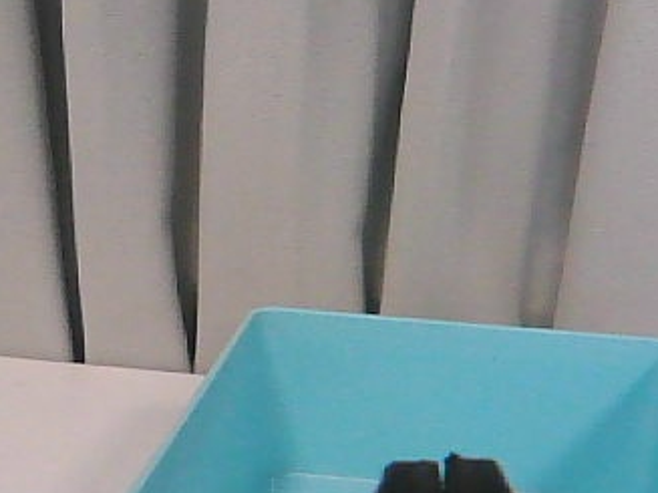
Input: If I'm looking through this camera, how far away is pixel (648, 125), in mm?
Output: approximately 588 mm
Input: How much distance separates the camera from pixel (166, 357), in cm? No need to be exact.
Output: approximately 71 cm
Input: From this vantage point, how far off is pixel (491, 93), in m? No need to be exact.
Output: approximately 0.61 m
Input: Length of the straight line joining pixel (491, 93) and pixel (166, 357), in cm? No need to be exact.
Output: approximately 29 cm
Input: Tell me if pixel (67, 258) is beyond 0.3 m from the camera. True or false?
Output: true
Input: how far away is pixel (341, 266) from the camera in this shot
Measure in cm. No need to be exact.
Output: approximately 66 cm
